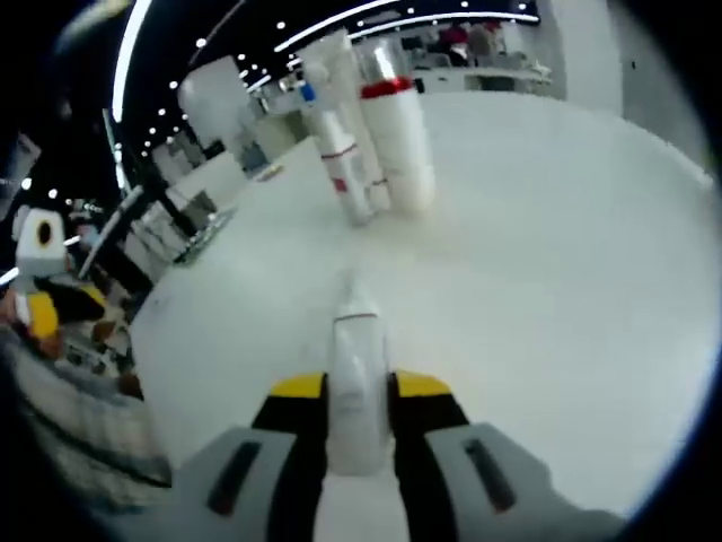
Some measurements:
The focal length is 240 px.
The distance between the camera and the point at <273, 219> comes out to 324 millimeters.
The point at <437, 307> appears at a camera distance of 152 millimeters.
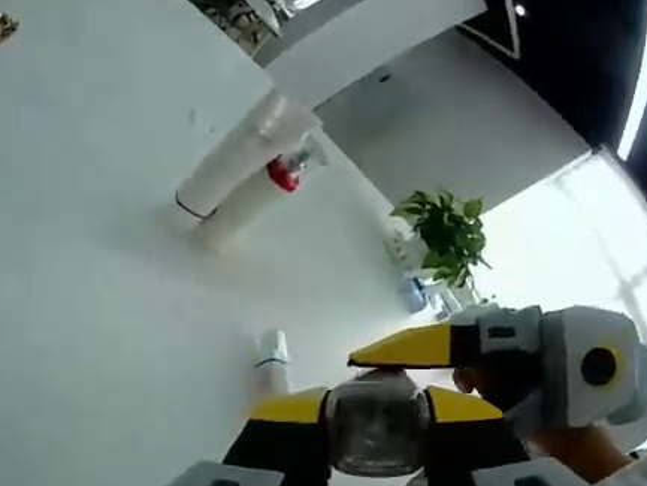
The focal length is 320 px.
The distance between the camera and the potted plant @ <446, 234> comes out to 1013 millimeters.
The small white bottle @ <274, 355> appears at a camera distance of 304 millimeters.
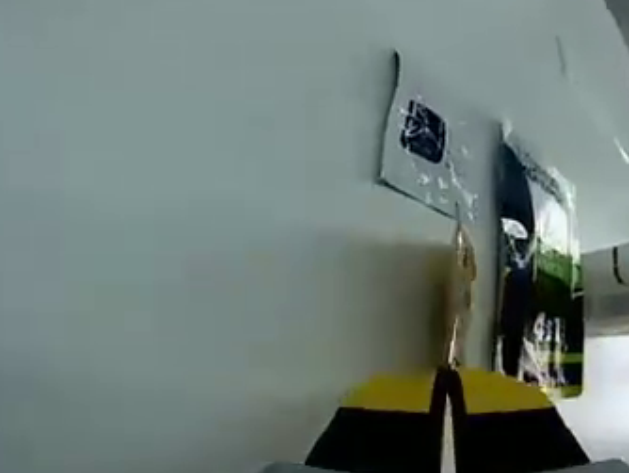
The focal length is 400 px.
The distance between the camera and the dark green sachet @ <539, 266> comes out to 193 millimeters.
The point at <193, 281> appears at a camera distance of 102 millimeters.
